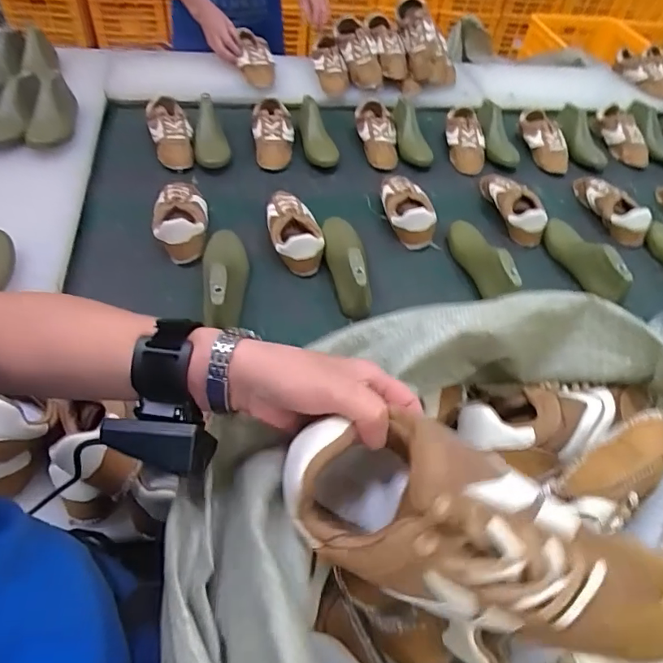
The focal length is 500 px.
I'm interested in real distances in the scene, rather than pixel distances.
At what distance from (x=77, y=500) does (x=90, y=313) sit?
29.5cm

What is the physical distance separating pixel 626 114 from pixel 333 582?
1.532 m

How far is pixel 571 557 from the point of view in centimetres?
24.4

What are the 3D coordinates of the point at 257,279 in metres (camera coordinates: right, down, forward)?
(-0.144, -0.100, 0.961)

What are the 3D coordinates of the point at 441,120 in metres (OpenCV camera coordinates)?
(0.304, -0.582, 1.369)

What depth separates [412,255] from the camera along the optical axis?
3.377 feet

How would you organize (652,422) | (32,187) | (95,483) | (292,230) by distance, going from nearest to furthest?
(652,422) → (95,483) → (292,230) → (32,187)

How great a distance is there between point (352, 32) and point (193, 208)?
28.31 inches

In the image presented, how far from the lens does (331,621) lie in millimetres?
399

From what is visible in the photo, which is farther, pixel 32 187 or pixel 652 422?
pixel 32 187

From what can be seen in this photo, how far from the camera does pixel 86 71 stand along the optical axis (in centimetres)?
129.9

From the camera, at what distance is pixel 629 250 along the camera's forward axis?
1.127 metres

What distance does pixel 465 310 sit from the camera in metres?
0.433

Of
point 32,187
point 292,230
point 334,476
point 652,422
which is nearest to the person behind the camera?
point 334,476

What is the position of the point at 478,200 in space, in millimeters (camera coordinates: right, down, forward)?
(339, -303, 1146)

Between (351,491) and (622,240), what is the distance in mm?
1072

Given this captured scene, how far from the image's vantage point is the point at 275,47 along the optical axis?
1.527m

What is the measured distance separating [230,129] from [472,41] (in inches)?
55.19

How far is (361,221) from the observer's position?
1.077 meters

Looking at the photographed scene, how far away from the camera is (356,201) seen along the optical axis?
1.083 meters

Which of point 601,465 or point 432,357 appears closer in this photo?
point 601,465

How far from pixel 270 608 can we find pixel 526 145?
1361 millimetres

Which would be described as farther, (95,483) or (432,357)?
(95,483)
